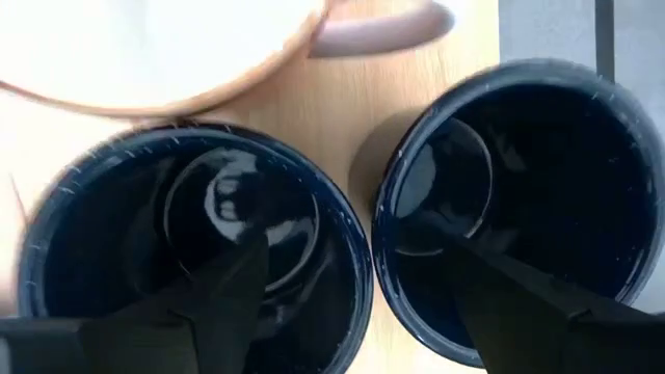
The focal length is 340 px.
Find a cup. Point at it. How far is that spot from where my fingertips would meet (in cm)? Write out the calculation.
Where the fingertips would meet: pixel (363, 247), depth ≈ 10.9 cm
Cup: pixel (151, 204), depth ≈ 16.2 cm
Ahead = object depth − fingertip depth = 16.2 − 10.9 = 5.3 cm
Right of the fingertips ≈ -9.7 cm
Down from the fingertips ≈ -1.1 cm
Straight-line distance = √(ahead² + right² + down²) = √(5.3² + (-9.7)² + (-1.1)²) = 11.1 cm
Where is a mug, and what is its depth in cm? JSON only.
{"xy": [162, 57], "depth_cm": 6.4}
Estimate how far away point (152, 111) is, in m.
0.066
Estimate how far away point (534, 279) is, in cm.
7.4
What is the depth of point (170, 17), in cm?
6.2
